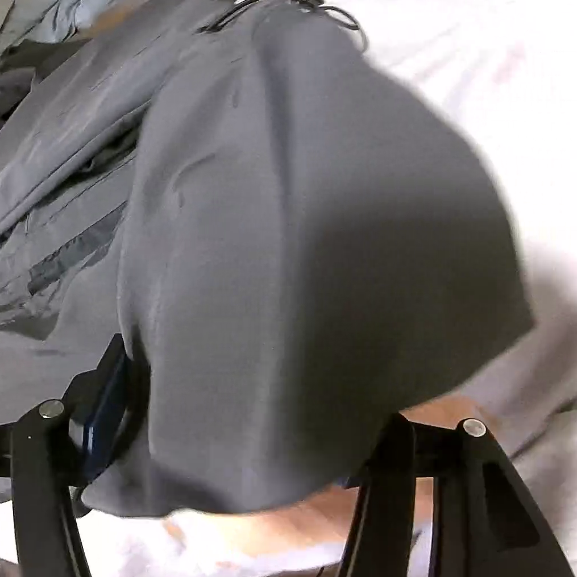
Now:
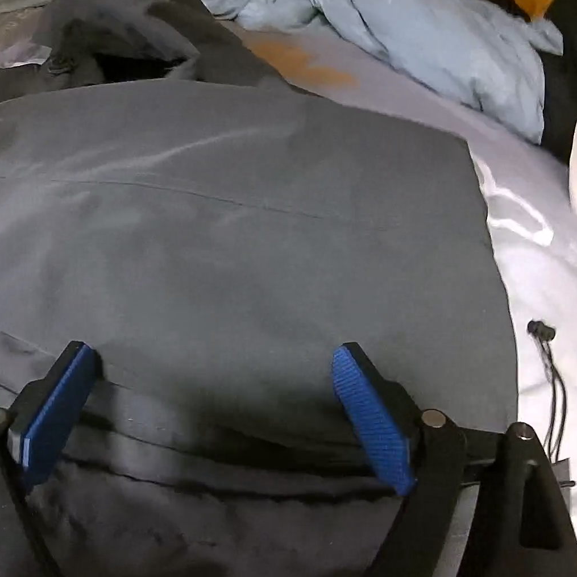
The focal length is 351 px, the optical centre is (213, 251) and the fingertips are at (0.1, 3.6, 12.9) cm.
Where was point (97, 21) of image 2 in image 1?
out of view
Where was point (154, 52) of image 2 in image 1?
[22, 87]
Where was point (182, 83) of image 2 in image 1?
[37, 87]
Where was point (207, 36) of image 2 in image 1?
[44, 54]
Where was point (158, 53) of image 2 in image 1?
[24, 86]
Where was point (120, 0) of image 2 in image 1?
out of view
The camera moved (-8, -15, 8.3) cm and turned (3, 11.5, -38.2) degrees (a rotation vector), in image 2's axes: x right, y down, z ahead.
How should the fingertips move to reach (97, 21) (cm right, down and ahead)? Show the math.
Same point in image 1: out of view, so can't triangulate
Estimated depth ≈ 23.0 cm
Right of the camera ≈ -9.5 cm
Down from the camera ≈ -18.8 cm
From the fingertips = (right, down, depth) − fingertips = (-9.5, -18.8, 23.0) − (0.1, 3.6, 12.9) = (-9.6, -22.4, 10.1) cm
Between the fingers? no
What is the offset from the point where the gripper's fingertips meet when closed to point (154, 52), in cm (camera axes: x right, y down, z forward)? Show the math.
Same point in image 1: (22, 87)
Lens distortion: too large to triangulate
Estimated depth ≈ 23.8 cm
Right of the camera ≈ -4.6 cm
Down from the camera ≈ -15.5 cm
From the fingertips = (right, down, depth) − fingertips = (-4.6, -15.5, 23.8) − (0.1, 3.6, 12.9) = (-4.7, -19.1, 10.9) cm
Between the fingers? no
